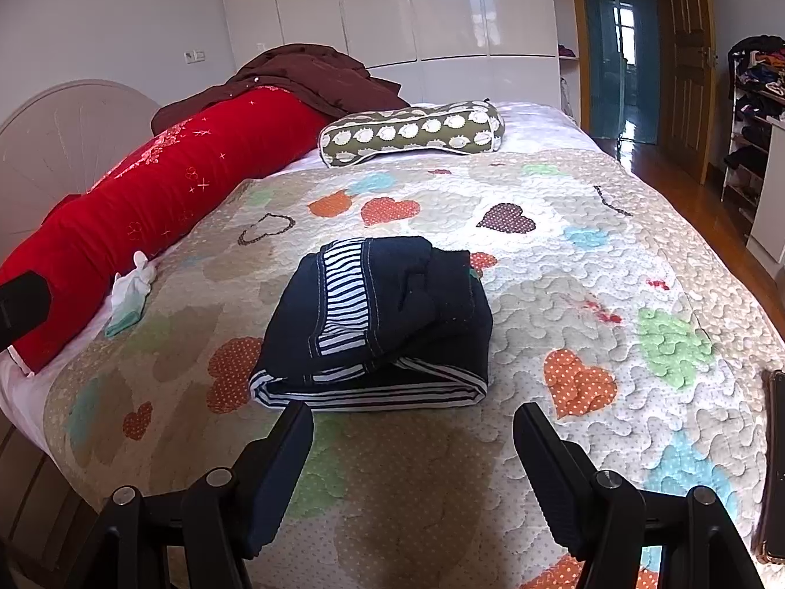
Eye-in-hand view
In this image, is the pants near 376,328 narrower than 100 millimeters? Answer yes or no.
no
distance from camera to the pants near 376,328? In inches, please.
Approximately 9.8 inches.
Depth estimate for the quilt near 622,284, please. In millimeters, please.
It's roughly 301 millimeters from the lens.
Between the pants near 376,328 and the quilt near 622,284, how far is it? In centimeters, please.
The distance is about 23.7 centimeters.
